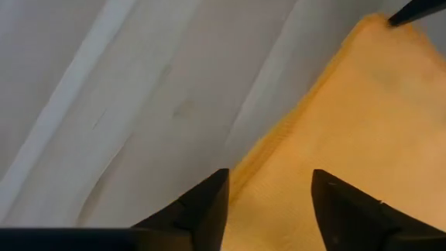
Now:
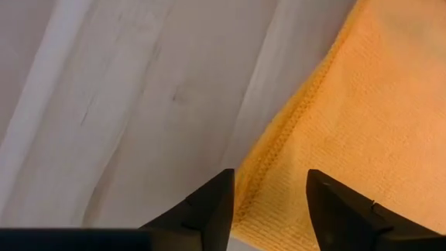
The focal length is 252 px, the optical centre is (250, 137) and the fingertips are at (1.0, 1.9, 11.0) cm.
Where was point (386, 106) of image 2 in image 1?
[364, 137]
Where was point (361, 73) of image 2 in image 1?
[342, 109]
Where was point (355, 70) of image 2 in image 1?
[336, 105]
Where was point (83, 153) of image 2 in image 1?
[89, 155]
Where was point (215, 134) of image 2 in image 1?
[207, 148]
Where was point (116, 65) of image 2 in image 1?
[129, 82]
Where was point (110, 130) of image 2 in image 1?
[115, 136]
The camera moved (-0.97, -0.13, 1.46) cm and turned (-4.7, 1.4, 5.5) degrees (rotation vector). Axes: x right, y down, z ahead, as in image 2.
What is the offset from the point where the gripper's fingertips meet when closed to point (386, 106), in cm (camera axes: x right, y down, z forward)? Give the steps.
Match in image 1: (364, 137)
Lens distortion: small
Without the rotation = (364, 137) rotated by (4.7, -1.4, -5.5) degrees = (356, 106)
Shift in x = 356 − 386 = -30 px
Pixels from centre = 356 − 250 = 106 px
Depth = (focal length × move right − pixels from centre × move ahead) ÷ shift = (252 × (-0.97) − 106 × 1.46) ÷ (-30) = (-244.44 − 154.76) ÷ (-30) = -399.2 ÷ (-30) = 13.3 cm
Right of the camera = (x − centre x) × depth ÷ focal length = (386 − 250) × 13.3 ÷ 252 = 7.2 cm
Down from the camera = (y − centre y) × depth ÷ focal length = (106 − 137) × 13.3 ÷ 252 = -1.6 cm
From the fingertips = (right, down, depth) − fingertips = (7.2, -1.6, 13.3) − (1.0, 1.9, 11.0) = (6.2, -3.5, 2.3) cm
Between the fingers? no
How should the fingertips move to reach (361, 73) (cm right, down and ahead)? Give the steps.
Match in image 1: (342, 109)
Lens distortion: small
Without the rotation = (342, 109) rotated by (4.7, -1.4, -5.5) degrees = (332, 80)
Shift in x = 332 − 361 = -29 px
Pixels from centre = 332 − 250 = 82 px
Depth = (focal length × move right − pixels from centre × move ahead) ÷ shift = (252 × (-0.97) − 82 × 1.46) ÷ (-29) = (-244.44 − 119.72) ÷ (-29) = -364.16 ÷ (-29) = 12.6 cm
Right of the camera = (x − centre x) × depth ÷ focal length = (361 − 250) × 12.6 ÷ 252 = 5.5 cm
Down from the camera = (y − centre y) × depth ÷ focal length = (73 − 137) × 12.6 ÷ 252 = -3.2 cm
From the fingertips = (right, down, depth) − fingertips = (5.5, -3.2, 12.6) − (1.0, 1.9, 11.0) = (4.5, -5.1, 1.6) cm
Between the fingers? no
